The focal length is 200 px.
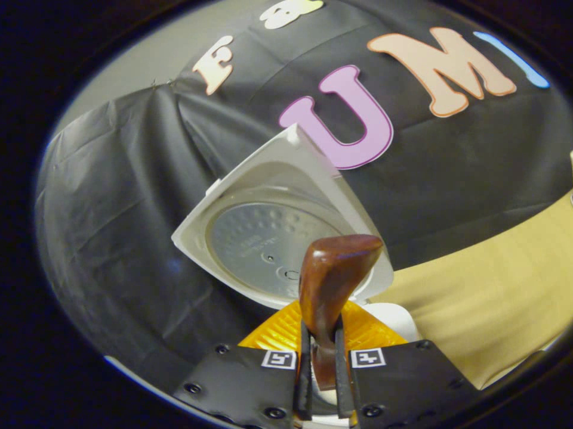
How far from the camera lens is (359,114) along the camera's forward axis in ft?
1.25

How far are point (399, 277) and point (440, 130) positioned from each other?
0.44 m

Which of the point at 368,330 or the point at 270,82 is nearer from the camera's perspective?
the point at 368,330

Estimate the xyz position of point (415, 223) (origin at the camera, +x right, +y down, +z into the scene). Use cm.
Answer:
(35.0, 2.8, 44.2)

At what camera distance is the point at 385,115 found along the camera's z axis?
354 mm

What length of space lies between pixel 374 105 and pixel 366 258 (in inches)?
17.89

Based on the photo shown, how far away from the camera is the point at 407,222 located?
1.474 feet

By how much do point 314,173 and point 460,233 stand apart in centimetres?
55.0

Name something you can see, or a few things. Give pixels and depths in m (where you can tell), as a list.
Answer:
- wooden table [495,298]
- cooker lid [264,238]: 0.190 m
- wooden spoon [330,280]: 0.072 m

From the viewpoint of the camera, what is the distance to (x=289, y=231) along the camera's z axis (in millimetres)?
175

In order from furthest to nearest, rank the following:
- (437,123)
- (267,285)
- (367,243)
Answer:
(437,123), (267,285), (367,243)

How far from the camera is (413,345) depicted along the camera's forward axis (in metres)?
0.05

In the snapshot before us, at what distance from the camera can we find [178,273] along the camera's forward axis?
0.64 meters

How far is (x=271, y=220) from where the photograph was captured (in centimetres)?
17.3

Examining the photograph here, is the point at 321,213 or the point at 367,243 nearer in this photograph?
the point at 367,243

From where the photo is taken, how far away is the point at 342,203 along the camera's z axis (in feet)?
0.42

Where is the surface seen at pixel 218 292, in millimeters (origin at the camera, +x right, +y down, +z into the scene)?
(-282, 342, 667)

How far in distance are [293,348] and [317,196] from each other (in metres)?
0.12
